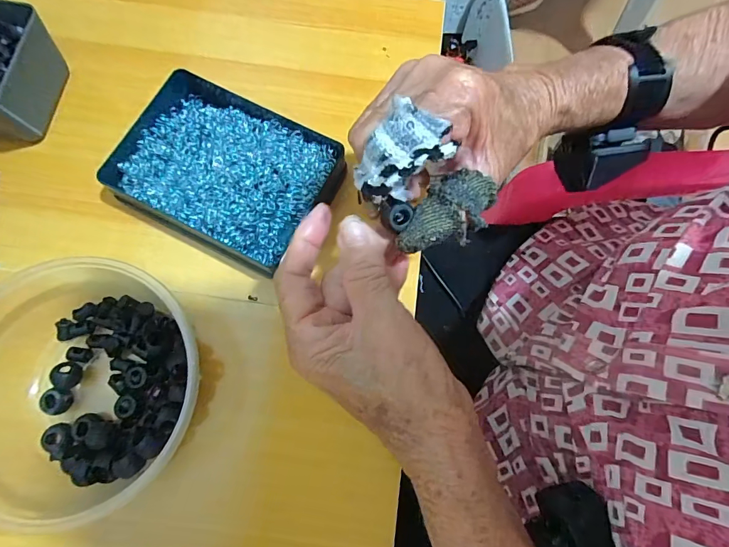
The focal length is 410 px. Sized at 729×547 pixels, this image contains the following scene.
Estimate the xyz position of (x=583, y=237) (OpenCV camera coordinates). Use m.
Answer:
(0.190, -0.031, 0.353)

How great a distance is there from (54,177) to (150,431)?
0.213m

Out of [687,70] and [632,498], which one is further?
[687,70]

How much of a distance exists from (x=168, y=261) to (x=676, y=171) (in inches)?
16.01

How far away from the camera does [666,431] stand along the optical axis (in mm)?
201

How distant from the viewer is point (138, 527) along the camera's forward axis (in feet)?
0.849

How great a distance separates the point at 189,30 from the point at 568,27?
116.7 cm

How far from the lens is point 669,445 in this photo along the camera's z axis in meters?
0.197

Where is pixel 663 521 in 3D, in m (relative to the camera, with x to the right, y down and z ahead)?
(0.138, 0.115, 0.189)

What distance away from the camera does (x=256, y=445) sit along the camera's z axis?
0.273 m

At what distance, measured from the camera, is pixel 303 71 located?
346 mm

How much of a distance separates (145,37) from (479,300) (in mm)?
378

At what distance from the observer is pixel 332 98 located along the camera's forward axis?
34.1 cm

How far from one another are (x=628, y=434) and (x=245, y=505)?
23.2 centimetres

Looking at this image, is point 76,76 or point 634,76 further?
point 76,76

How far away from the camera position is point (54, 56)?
1.040 feet

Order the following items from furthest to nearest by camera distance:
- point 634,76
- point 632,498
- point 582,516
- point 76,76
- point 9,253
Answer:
point 76,76
point 9,253
point 634,76
point 582,516
point 632,498

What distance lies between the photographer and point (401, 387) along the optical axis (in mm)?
176

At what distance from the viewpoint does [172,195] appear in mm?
295

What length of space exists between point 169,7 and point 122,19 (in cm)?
4.1

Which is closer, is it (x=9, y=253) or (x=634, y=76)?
(x=634, y=76)

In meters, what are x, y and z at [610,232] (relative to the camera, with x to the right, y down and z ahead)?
(0.216, -0.036, 0.357)

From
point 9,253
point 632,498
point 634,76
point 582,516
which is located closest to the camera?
point 632,498
